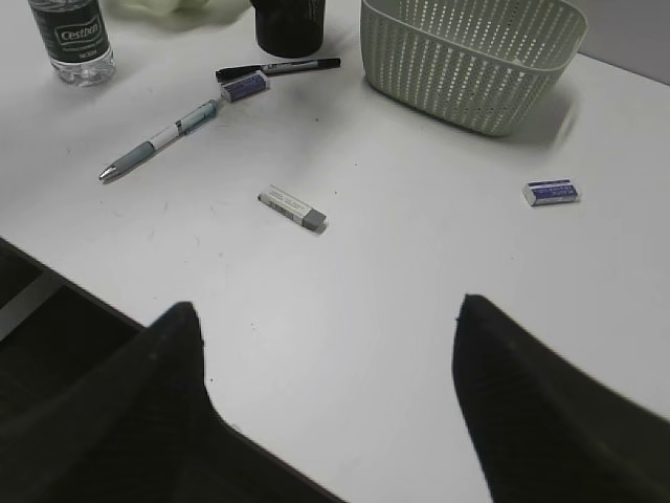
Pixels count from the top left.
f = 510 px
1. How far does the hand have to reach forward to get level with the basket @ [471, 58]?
Approx. 36.5 centimeters.
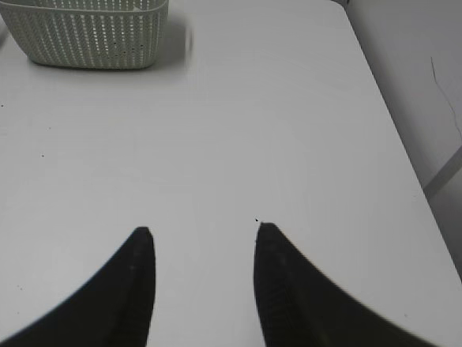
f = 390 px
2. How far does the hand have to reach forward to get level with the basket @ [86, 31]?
Approx. 38.9 centimeters.
